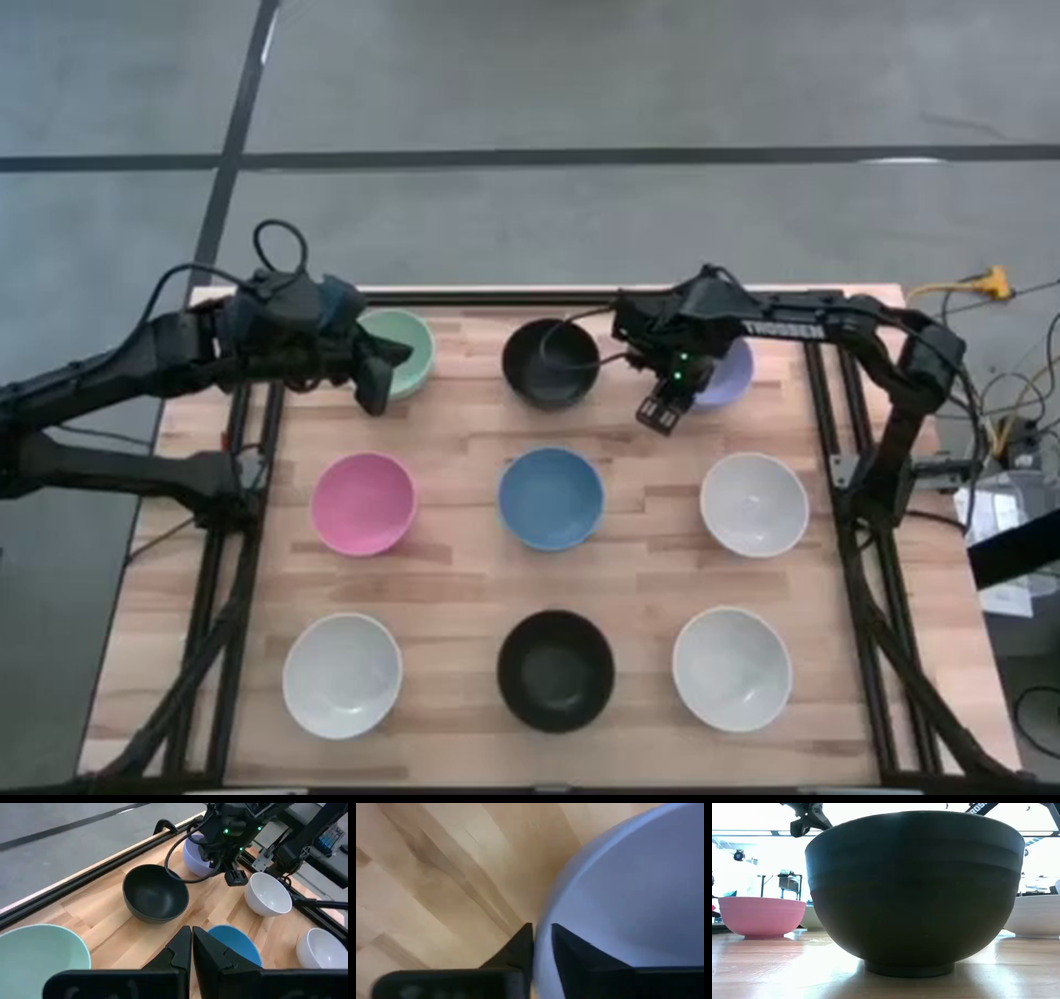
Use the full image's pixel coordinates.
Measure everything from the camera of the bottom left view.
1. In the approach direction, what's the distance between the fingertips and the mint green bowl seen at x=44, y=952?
5.8 in.
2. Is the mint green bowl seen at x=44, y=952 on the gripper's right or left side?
Left.
